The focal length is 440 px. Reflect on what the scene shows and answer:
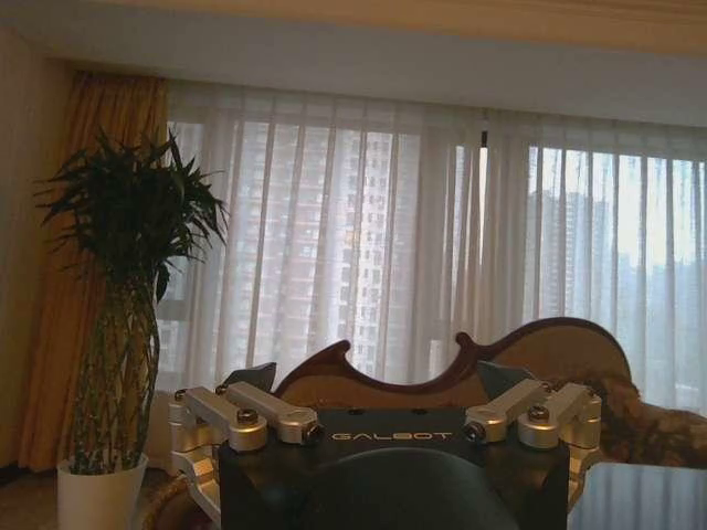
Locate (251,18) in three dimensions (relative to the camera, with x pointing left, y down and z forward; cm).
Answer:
(44.2, -107.5, 184.1)

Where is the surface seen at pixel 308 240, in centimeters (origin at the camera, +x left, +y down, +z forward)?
(28.1, -18.4, 264.4)

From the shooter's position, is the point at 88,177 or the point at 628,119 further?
the point at 628,119

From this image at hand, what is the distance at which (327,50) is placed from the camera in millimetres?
2045

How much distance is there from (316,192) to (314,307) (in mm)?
702

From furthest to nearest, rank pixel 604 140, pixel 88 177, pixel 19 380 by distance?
pixel 604 140
pixel 19 380
pixel 88 177

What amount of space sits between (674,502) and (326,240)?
7.174 feet

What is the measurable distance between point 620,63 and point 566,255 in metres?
1.150

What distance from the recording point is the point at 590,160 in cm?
279.6

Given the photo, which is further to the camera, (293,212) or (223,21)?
(293,212)

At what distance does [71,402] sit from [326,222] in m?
1.724

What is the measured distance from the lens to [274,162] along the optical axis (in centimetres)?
267.8

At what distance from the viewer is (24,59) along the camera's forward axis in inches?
84.43

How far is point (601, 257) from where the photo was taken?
8.963 feet

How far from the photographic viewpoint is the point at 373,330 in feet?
8.573

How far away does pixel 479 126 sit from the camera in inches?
109.14

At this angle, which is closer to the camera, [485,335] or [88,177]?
[88,177]

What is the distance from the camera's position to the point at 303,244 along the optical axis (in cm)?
264.0

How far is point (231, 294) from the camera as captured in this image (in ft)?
8.526

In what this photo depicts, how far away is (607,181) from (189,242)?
254.7 cm

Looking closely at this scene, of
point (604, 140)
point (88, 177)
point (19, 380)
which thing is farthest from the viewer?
point (604, 140)

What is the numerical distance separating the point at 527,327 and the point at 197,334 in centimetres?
183.4

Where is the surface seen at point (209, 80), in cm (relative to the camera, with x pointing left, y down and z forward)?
(82.6, -108.1, 245.6)
